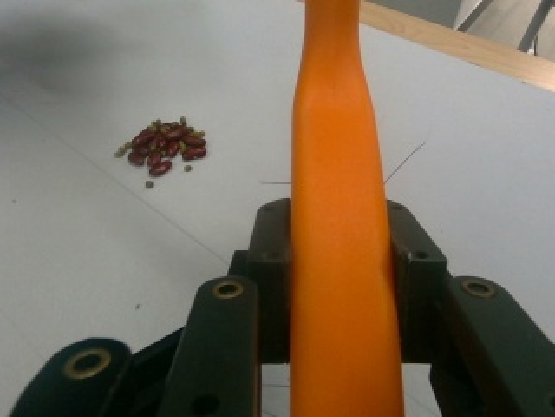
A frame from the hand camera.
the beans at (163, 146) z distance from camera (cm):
27.1
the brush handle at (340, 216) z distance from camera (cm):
8.8
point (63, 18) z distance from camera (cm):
39.9
